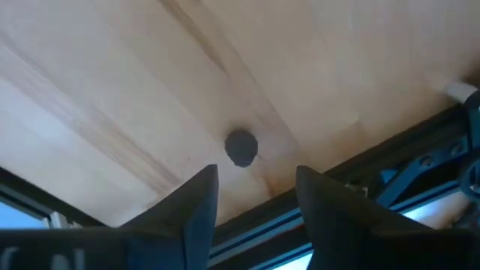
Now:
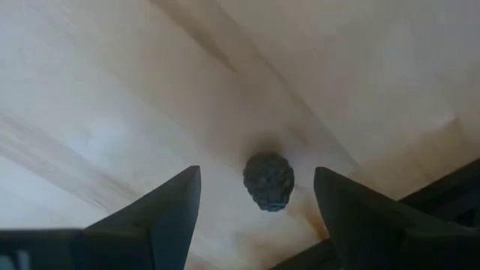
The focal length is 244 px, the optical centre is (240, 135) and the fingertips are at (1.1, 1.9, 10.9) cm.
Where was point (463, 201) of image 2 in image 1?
[361, 171]
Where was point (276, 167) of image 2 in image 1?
[246, 140]
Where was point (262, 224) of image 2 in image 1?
[232, 182]
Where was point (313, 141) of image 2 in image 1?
[272, 126]
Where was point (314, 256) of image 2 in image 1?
[265, 208]
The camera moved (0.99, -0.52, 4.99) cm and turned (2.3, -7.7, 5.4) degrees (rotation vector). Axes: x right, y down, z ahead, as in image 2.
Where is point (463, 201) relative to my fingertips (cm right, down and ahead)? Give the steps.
Match in image 1: (361, 171)
Lens distortion: small
Corrected for the turn = (361, 171) rotated by (-2.3, 7.7, -5.4) degrees = (410, 170)
Disparity in x = 410 - 463 = -53 px
Pixels from centre = 410 - 240 = 170 px
Depth = (focal length × move right - pixels from centre × move ahead) / disparity = (244 × 0.99 - 170 × 4.99) / (-53) = (241.56 - 848.3) / (-53) = -606.74 / (-53) = 11.4 cm
Right of the camera ≈ 10.6 cm
Down from the camera ≈ 3.1 cm
Offset = (right, down, depth) - fingertips = (10.6, 3.1, 11.4) - (1.1, 1.9, 10.9) = (9.5, 1.2, 0.5) cm
Would the fingertips close on that exact spot? no
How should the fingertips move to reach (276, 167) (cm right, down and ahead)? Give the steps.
Match in image 1: (246, 140)
Lens distortion: small
Corrected for the turn = (246, 140) rotated by (-2.3, 7.7, -5.4) degrees = (280, 148)
Disparity in y = 148 - 167 = -19 px
Pixels from centre = 148 - 135 = 13 px
Depth = (focal length × move down - pixels from centre × move ahead) / disparity = (244 × (-0.52) - 13 × 4.99) / (-19) = (-126.88 - 64.87) / (-19) = -191.75 / (-19) = 10.1 cm
Right of the camera = (x - centre x) × depth / focal length = (276 - 240) × 10.1 / 244 = 1.5 cm
Down from the camera = (y - centre y) × depth / focal length = (167 - 135) × 10.1 / 244 = 1.3 cm
Offset = (right, down, depth) - fingertips = (1.5, 1.3, 10.1) - (1.1, 1.9, 10.9) = (0.4, -0.6, -0.8) cm
Would the fingertips close on that exact spot? yes
